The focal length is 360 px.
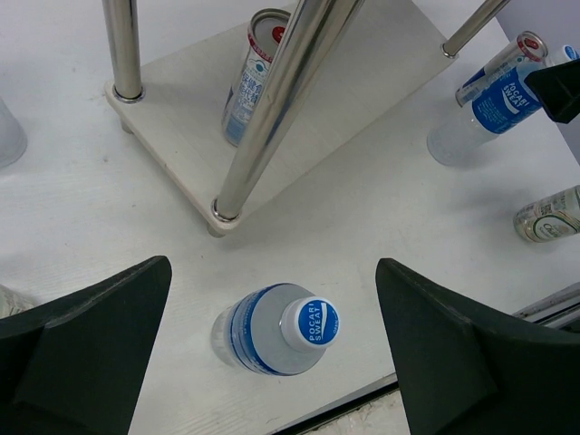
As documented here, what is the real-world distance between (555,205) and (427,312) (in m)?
0.541

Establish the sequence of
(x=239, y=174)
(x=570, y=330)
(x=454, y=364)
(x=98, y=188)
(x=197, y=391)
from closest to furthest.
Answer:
(x=454, y=364) → (x=239, y=174) → (x=197, y=391) → (x=98, y=188) → (x=570, y=330)

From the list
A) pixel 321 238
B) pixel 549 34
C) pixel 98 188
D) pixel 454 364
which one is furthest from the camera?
pixel 549 34

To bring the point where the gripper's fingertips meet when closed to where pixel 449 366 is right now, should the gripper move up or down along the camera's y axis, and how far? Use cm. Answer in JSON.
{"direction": "down", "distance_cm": 1.7}

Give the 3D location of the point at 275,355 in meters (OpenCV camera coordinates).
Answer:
(-0.007, 0.083, 0.221)

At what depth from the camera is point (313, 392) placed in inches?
15.12

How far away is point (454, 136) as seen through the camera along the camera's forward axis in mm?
514

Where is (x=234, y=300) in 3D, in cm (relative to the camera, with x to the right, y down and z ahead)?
(-5.7, 8.5, 39.0)

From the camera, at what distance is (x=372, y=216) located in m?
0.484

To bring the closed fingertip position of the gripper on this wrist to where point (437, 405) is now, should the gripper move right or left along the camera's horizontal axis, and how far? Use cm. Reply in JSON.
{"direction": "right", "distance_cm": 4.5}

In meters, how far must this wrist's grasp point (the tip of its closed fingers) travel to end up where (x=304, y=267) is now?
0.282

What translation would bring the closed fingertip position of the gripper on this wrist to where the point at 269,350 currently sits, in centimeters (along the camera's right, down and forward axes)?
(-0.5, 6.3, 7.2)

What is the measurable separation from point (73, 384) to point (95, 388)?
0.011 meters

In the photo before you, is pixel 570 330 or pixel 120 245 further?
pixel 570 330

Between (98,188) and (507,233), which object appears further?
(507,233)

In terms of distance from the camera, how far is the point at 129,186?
0.393m

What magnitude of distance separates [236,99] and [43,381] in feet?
0.927

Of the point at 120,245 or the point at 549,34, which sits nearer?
the point at 120,245

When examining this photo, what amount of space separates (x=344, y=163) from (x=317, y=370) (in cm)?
27.3

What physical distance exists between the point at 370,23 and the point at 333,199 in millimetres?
269

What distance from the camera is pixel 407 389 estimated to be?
0.112 metres

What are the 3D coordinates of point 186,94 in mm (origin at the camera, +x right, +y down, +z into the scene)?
(-107, -137, 377)

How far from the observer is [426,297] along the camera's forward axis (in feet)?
0.321

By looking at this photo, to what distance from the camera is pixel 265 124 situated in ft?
0.666

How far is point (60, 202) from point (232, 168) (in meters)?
0.217

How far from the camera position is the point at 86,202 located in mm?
373

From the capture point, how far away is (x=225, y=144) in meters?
0.373
